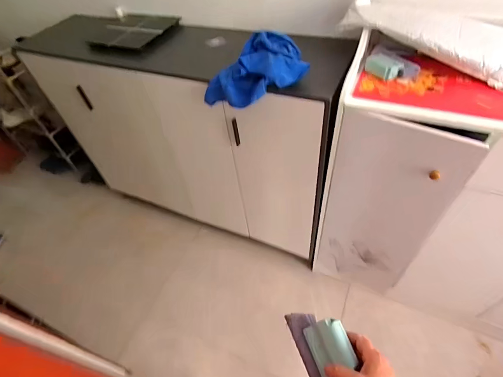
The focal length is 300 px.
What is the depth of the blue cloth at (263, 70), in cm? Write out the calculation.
Edge pixels: (210, 105), (282, 34)
Real size ≈ 26.9 cm
Size in the image = sqrt((282 - 210)^2 + (105 - 34)^2) = 101 px
Distance = focal length * real size / size in the image = 300 * 26.9 / 101 = 79.9 cm
